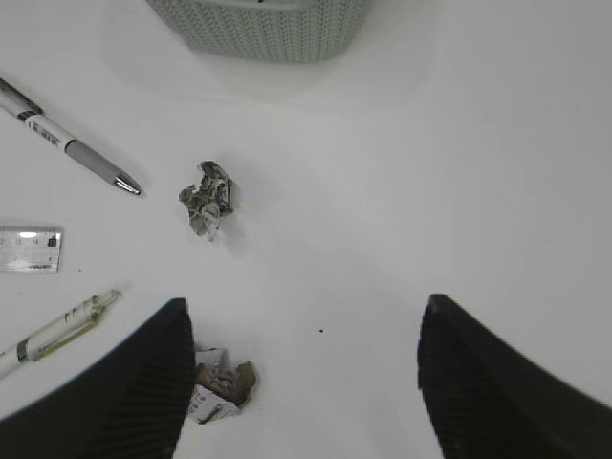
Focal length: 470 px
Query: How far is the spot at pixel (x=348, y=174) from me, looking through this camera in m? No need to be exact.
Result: 0.30 m.
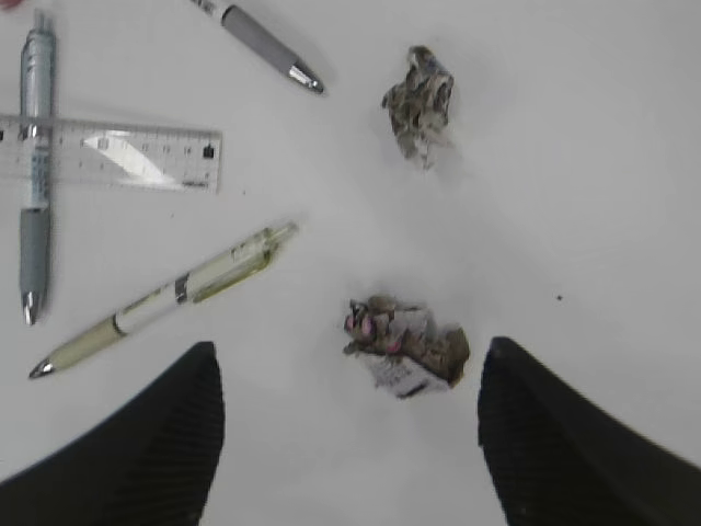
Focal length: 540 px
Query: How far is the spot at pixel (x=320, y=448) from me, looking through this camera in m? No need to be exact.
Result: 0.26 m.
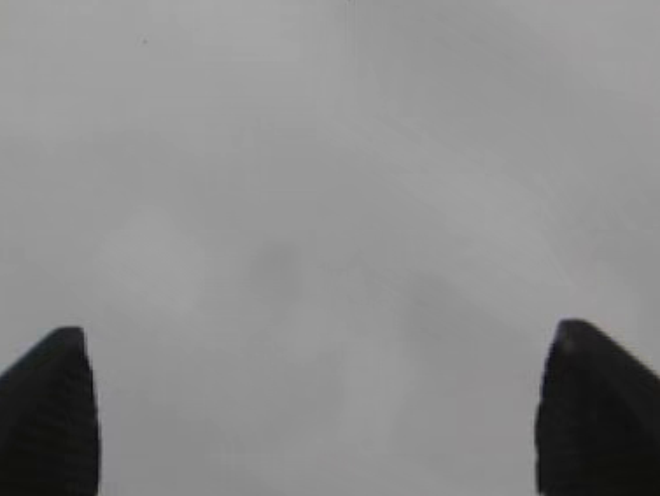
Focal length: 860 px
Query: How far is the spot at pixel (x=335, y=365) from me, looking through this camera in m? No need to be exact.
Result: 0.27 m.
